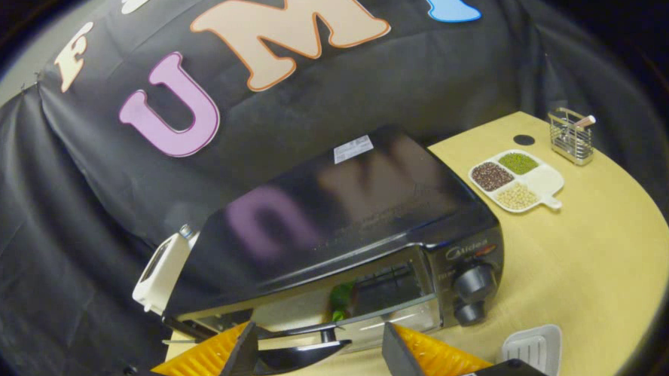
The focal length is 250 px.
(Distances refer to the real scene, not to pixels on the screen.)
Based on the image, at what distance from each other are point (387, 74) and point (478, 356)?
0.618 metres

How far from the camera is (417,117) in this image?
58.8 cm

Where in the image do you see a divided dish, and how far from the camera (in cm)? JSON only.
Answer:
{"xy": [516, 178], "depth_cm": 36.1}

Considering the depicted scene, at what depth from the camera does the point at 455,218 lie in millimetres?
134

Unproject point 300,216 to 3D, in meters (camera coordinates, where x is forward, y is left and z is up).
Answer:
(0.216, 0.030, -0.029)

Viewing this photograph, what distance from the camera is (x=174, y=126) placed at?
0.556m

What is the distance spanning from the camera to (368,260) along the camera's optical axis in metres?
0.137

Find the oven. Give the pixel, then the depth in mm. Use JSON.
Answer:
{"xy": [347, 251], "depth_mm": 150}

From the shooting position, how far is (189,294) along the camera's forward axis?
0.641 feet

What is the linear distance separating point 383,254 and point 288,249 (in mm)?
80

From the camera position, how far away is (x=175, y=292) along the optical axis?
212 millimetres

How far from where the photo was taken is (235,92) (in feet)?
1.716

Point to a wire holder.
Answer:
[569,135]

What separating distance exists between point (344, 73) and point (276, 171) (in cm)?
34.6

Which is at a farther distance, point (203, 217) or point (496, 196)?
point (203, 217)

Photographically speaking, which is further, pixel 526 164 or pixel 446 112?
pixel 446 112

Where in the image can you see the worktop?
(588, 266)

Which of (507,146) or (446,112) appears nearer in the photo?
(507,146)

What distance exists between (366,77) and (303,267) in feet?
1.712

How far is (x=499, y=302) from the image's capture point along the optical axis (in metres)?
0.222

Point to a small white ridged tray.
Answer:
(535, 346)

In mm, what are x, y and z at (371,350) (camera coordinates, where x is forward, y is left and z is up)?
(245, -51, -230)
